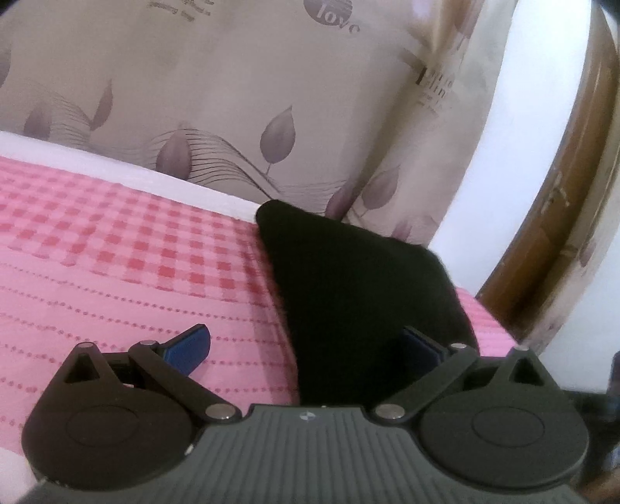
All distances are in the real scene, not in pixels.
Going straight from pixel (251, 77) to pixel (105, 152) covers twenty-three centimetres.
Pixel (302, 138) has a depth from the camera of forty-one centimetres.
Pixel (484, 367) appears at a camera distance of eight centimetres.
